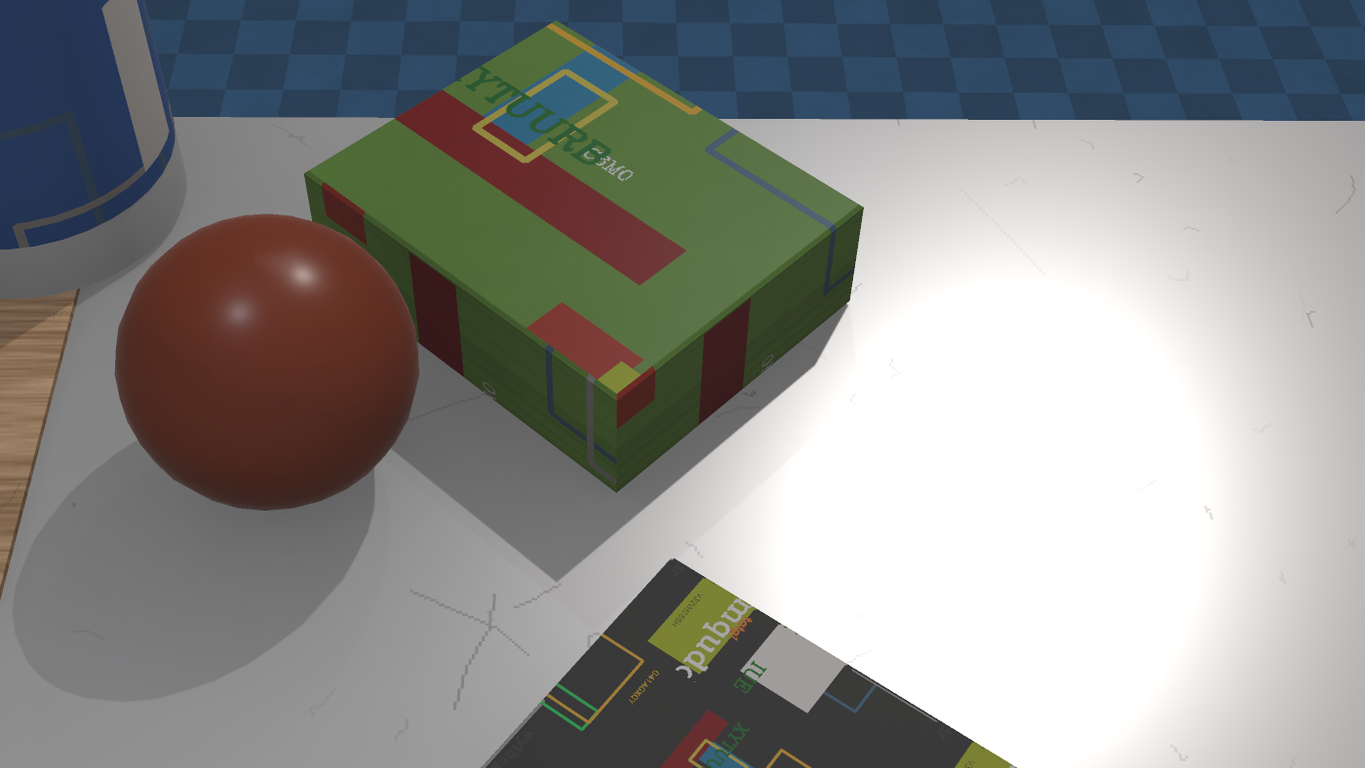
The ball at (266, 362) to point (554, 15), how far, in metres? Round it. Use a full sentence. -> The segment joining the ball at (266, 362) and point (554, 15) has a length of 1.44 metres.
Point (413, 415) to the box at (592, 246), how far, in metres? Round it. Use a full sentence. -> The segment joining point (413, 415) and the box at (592, 246) has a length of 0.05 metres.
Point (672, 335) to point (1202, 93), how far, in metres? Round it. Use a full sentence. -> The segment joining point (672, 335) and point (1202, 93) has a length of 1.43 metres.
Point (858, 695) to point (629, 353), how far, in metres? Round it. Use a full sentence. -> The segment joining point (858, 695) and point (629, 353) has a length of 0.08 metres.
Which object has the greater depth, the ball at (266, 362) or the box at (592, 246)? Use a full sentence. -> Seen from the camera, of the ball at (266, 362) and the box at (592, 246) the further one is the box.
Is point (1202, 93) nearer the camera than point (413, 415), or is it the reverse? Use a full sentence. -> Comparing point (1202, 93) and point (413, 415), the smaller distance from the camera belongs to point (413, 415).
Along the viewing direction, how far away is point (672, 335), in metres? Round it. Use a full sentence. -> Point (672, 335) lies at roughly 0.34 metres from the camera.
